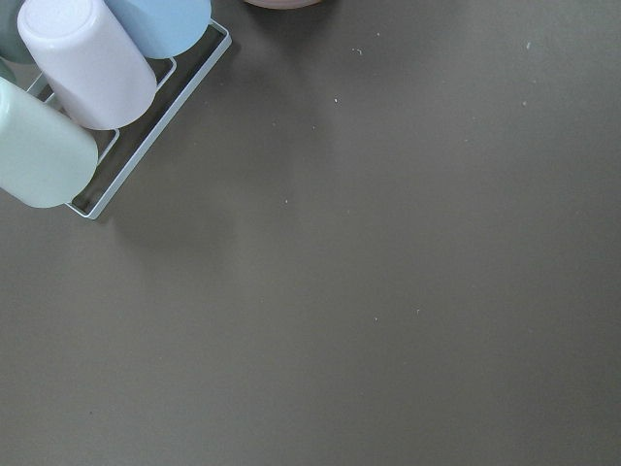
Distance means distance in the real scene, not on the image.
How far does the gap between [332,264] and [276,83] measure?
0.185m

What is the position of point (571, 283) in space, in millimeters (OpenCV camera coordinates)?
(237, 44, 410)

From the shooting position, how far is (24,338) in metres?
0.424

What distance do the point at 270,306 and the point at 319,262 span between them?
6.1 cm

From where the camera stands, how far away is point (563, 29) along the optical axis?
43.6cm

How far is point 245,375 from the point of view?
1.354 feet

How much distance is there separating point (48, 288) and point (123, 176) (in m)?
0.129

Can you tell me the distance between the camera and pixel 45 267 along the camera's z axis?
431 millimetres

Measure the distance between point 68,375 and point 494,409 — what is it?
1.279 ft

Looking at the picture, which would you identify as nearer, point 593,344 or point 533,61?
point 593,344

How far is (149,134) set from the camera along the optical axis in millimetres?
432

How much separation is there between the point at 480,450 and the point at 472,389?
0.174ft

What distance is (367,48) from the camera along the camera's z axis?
17.40 inches

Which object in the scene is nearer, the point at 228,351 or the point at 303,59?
the point at 228,351

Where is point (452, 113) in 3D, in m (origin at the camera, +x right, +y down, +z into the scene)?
(0.135, -0.117, 0.432)

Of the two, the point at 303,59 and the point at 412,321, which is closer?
the point at 412,321

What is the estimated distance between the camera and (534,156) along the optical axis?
42.4 cm

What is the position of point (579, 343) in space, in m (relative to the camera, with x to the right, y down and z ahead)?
(0.241, 0.097, 0.404)

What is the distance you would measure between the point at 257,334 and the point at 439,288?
0.172 m

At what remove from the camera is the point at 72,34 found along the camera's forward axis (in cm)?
28.6

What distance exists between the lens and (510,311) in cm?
41.0
